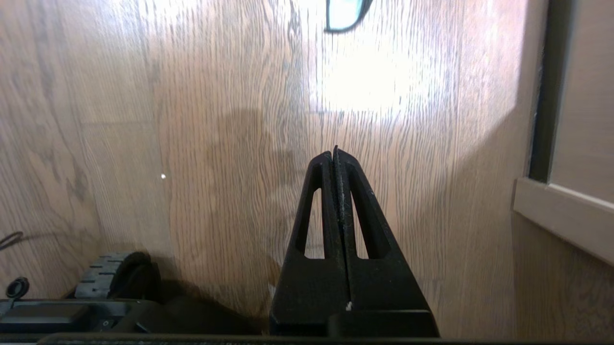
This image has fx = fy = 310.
1. How far into the scene is the point at (524, 65), counting from the camera?
A. 51.0 centimeters
B. 29.4 centimeters
A. 51.0 centimeters
2. For this image, determine the depth of the point at (296, 161).
A. 114.8 centimeters
B. 54.1 centimeters
B. 54.1 centimeters
3. Is it more than 100 centimeters from the camera to the point at (64, 235)?
A. Yes
B. No
B. No
4. Is the separation between the point at (447, 288) and the camera under 31 centimeters?
A. Yes
B. No
B. No
